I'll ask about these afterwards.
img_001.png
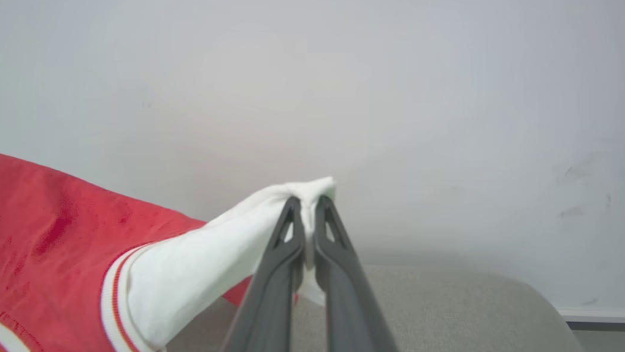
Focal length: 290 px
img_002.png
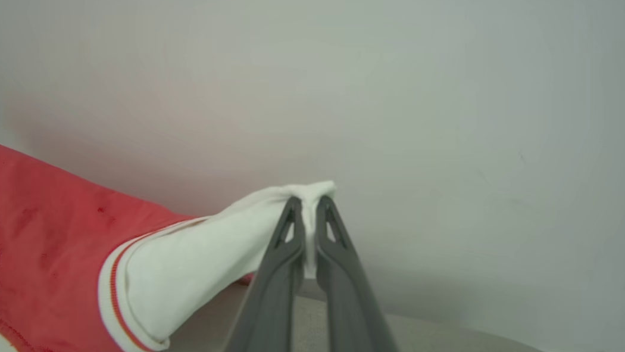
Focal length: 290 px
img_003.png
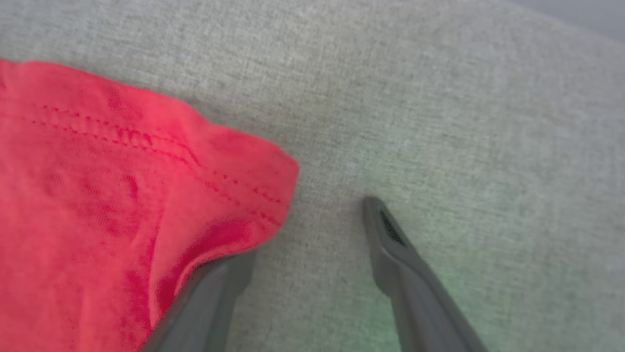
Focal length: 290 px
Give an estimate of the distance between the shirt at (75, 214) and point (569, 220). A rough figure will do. 160 millimeters
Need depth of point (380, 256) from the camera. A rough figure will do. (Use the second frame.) 377 millimeters
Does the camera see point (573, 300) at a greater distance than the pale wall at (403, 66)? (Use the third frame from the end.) Yes
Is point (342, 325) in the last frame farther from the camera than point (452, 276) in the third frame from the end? No
